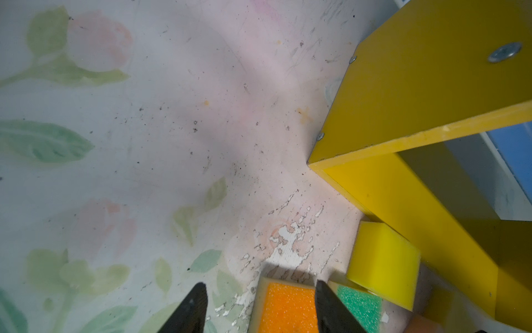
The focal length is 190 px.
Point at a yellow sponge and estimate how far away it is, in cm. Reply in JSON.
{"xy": [383, 268], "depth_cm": 19.9}
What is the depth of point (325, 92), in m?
0.239
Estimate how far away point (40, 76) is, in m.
0.128
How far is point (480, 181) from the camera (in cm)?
41.3
